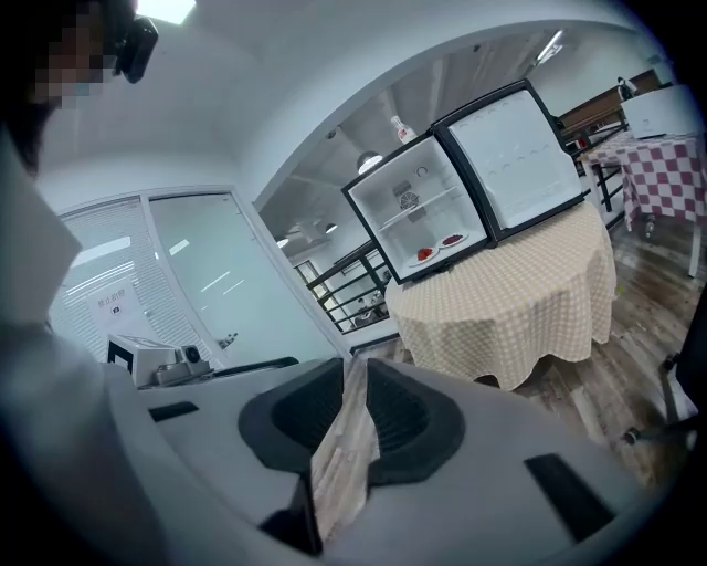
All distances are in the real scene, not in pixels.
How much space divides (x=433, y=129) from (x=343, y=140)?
10.479ft

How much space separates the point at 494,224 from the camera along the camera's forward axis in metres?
0.461

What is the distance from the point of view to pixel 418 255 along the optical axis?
0.695 m

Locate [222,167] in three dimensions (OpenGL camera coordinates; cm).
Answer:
(-158.4, 131.9, -146.8)

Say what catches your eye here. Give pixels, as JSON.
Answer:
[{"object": "red-checked table", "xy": [651, 166]}]

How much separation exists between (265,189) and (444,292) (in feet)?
6.630

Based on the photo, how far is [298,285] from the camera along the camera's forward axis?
1.750m

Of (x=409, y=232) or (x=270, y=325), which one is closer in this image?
(x=409, y=232)

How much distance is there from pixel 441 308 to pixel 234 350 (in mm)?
1377

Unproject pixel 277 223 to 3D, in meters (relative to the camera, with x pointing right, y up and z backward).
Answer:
(-1.748, 1.218, -3.493)

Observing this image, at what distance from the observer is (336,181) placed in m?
3.010

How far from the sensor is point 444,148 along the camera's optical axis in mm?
446

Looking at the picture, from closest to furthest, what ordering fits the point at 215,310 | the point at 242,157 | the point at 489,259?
the point at 489,259, the point at 215,310, the point at 242,157

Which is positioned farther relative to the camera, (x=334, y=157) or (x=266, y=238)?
(x=334, y=157)

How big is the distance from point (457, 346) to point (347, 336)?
1.836 meters

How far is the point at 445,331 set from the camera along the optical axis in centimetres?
40.3

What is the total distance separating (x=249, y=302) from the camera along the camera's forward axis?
51.73 inches

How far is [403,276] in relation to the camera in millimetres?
686
